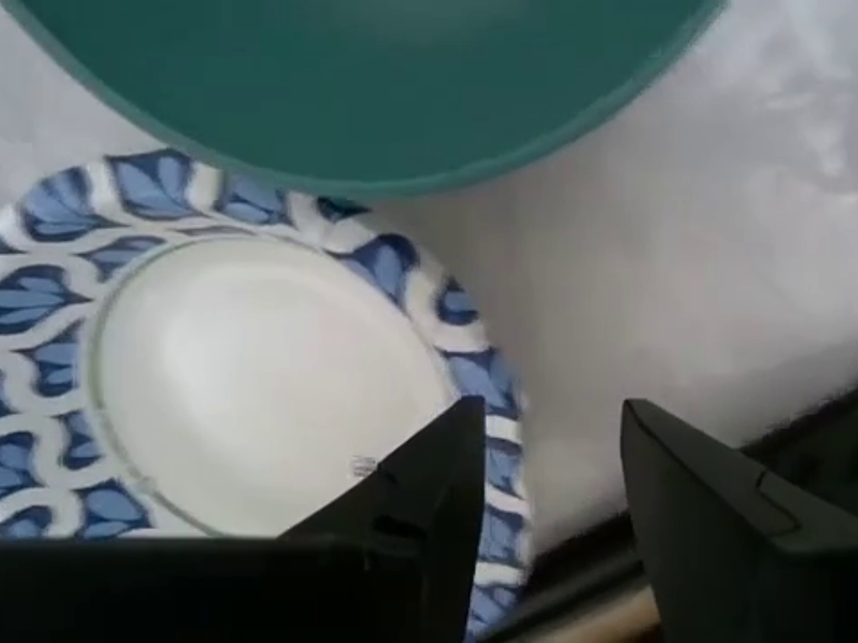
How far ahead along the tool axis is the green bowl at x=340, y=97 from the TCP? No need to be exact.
around 5 cm
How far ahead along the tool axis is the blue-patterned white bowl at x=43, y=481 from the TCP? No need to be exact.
around 6 cm
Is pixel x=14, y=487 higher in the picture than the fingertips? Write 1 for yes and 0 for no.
0
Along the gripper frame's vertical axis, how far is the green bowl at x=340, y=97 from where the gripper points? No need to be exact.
up by 6 cm
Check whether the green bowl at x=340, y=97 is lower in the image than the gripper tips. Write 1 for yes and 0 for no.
0
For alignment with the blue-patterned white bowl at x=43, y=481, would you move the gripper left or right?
left
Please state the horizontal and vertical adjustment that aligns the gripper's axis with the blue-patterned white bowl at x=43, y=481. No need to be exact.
left by 16 cm; down by 6 cm
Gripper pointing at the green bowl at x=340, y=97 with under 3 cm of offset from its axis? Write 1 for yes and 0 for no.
0
